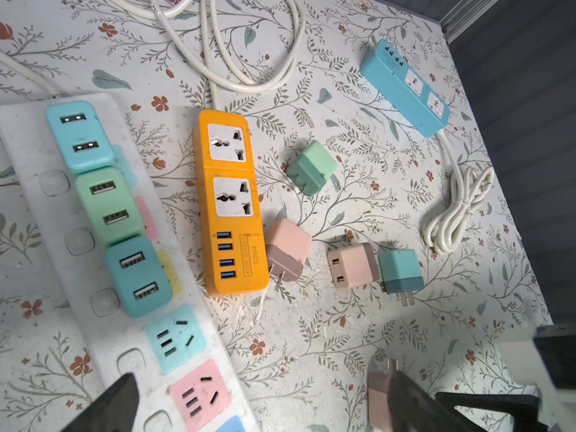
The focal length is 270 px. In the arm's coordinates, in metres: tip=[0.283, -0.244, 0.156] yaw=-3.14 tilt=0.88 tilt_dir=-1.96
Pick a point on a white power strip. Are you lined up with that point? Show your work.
White power strip: at (23, 139)
Spot straight below the gripper: (197, 357)
Gap right in the picture: about -0.129 m
Gap up in the picture: about 0.133 m
Picture right, in the arm's axes = (cos(yaw), sin(yaw)) = (cos(-3.14), sin(-3.14)) = (-1.000, -0.002)
Picture up, in the arm's axes = (-sin(yaw), cos(yaw)) = (0.002, -1.000)
Move = gap right * picture right + gap up * picture up = -0.129 * (-1.000, -0.002) + 0.133 * (0.002, -1.000) = (0.129, -0.133) m
New position = tip + move = (0.283, -0.244) + (0.129, -0.133) = (0.412, -0.377) m
Length of the move = sqrt(0.129^2 + (-0.133)^2) = 0.185 m
Lined up (within 0.02 m)? 0.185 >= 0.02, so no
